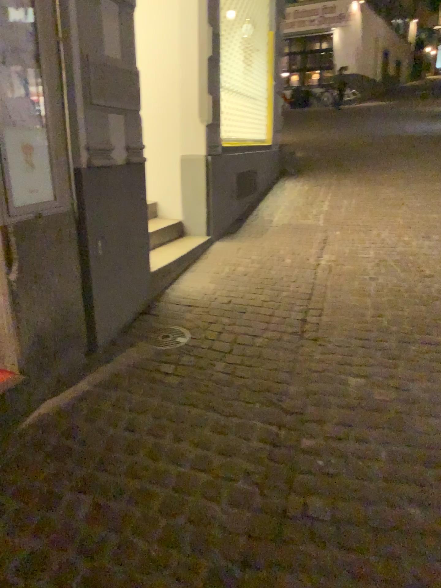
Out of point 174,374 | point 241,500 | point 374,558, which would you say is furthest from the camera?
point 174,374

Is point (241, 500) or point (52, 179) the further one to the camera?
point (52, 179)

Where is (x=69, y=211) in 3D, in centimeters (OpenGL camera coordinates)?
(-73, 37, -236)

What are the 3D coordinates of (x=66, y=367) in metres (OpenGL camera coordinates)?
(-0.75, -0.39, -2.39)

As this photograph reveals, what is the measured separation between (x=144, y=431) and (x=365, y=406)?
1015 millimetres

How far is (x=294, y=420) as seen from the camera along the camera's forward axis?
2182mm

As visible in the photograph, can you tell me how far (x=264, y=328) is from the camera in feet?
9.82

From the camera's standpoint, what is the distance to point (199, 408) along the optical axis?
2.24m

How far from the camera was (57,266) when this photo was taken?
90.6 inches

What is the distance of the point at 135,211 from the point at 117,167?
0.35m

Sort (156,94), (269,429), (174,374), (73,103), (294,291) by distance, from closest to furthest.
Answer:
(269,429)
(73,103)
(174,374)
(294,291)
(156,94)

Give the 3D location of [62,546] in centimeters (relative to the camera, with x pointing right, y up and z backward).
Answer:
(-51, -83, -157)

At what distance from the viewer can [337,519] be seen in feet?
5.49

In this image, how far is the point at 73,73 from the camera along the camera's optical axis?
2.24m

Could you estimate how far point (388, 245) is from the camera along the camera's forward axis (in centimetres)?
436

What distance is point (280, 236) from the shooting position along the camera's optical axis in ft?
15.4

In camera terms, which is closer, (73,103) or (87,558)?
(87,558)

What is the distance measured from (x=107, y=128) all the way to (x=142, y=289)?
40.8 inches

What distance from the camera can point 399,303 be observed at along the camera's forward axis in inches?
128

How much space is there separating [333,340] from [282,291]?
0.74 metres

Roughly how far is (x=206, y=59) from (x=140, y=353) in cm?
275

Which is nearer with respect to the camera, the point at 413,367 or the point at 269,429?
the point at 269,429

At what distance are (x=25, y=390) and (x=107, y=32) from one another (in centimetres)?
179
